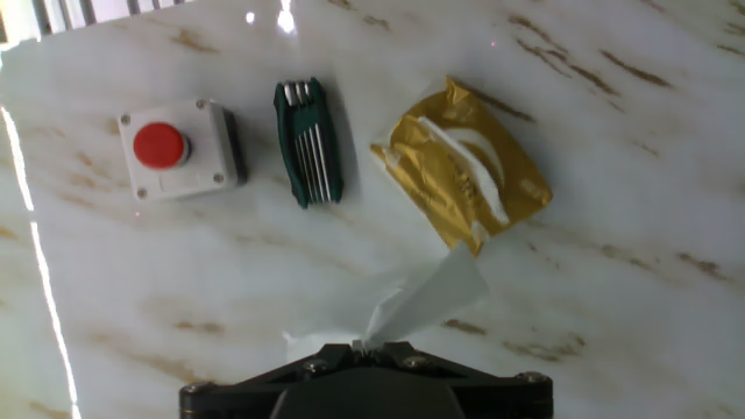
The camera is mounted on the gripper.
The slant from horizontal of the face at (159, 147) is 1 deg.
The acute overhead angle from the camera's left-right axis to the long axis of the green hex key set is 78 deg.
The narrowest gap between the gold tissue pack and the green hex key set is 2.9 cm.
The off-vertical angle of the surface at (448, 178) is 40 deg.
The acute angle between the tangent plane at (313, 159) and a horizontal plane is 2 deg.
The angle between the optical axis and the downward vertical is 2 deg.
